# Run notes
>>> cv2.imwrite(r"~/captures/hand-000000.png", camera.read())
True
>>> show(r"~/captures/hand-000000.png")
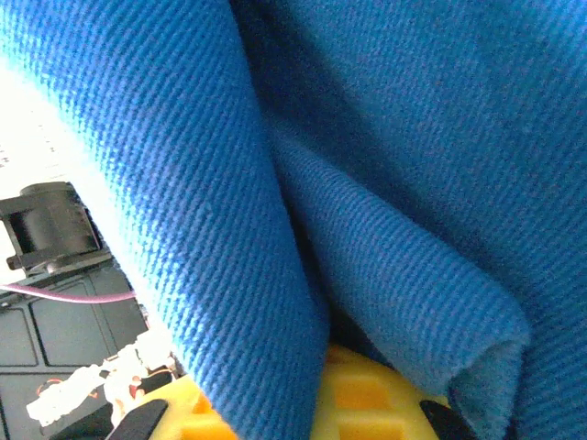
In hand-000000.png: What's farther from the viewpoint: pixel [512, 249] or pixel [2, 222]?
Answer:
pixel [2, 222]
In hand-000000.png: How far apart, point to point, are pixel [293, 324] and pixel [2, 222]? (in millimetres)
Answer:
372
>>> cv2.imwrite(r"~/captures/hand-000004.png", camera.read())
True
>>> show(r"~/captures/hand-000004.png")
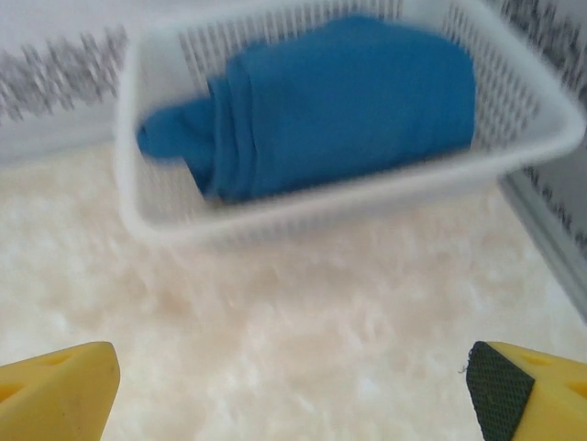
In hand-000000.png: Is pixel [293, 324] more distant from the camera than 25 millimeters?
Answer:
yep
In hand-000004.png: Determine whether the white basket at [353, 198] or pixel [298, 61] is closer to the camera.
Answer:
white basket at [353, 198]
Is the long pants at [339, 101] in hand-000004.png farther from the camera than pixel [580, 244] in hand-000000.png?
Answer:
yep
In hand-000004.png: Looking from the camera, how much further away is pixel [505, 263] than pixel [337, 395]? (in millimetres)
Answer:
44
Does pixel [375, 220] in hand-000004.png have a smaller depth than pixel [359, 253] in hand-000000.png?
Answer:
nope
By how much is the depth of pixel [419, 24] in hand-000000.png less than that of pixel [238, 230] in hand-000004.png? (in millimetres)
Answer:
180
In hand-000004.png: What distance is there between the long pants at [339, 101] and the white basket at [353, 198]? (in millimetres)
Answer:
96
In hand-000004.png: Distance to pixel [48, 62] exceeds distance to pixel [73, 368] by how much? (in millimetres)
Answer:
298
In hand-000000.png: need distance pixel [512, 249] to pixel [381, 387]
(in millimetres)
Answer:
36
